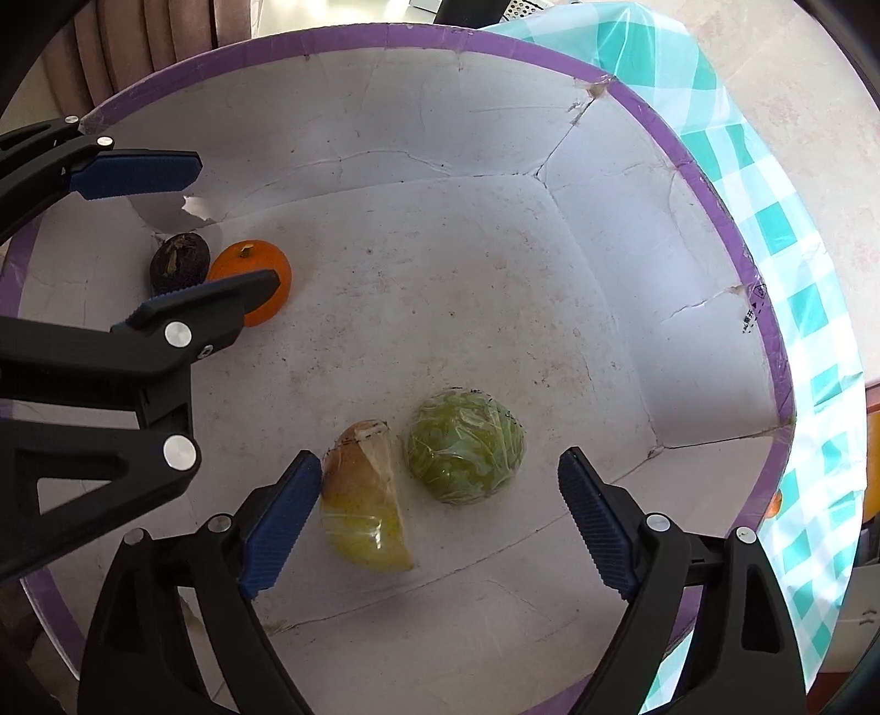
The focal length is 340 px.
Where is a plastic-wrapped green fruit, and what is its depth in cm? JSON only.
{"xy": [466, 445], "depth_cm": 14.3}
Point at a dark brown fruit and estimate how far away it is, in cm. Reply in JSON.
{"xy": [181, 262], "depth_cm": 13.9}
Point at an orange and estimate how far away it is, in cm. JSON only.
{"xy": [246, 257], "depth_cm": 13.8}
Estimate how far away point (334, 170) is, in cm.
18.0
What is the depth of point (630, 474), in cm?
19.7
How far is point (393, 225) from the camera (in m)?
0.20
